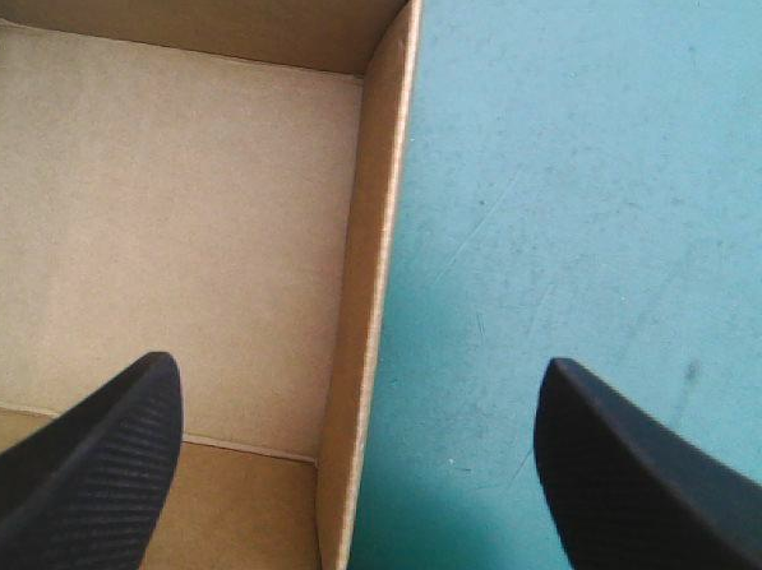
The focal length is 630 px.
* **the box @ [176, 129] from gripper fingertips:** 0.21 m
